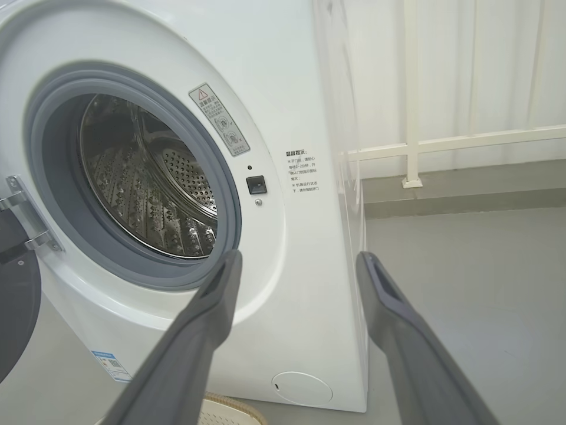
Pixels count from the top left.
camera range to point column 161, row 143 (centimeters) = 70
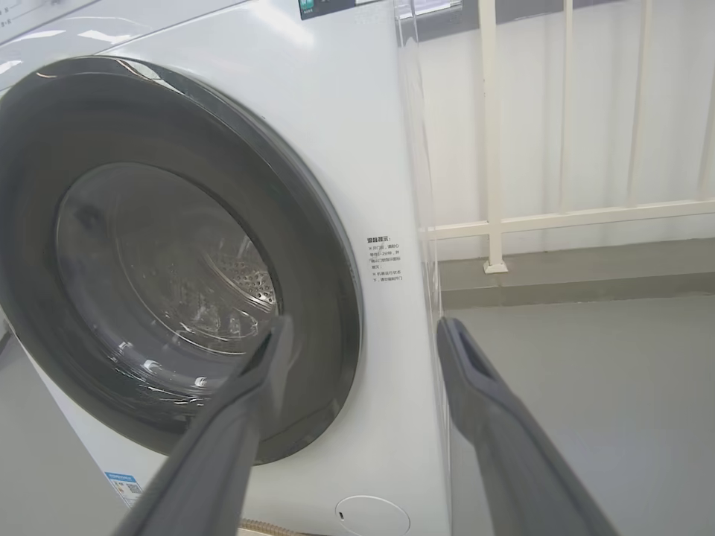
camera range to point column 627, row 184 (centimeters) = 104
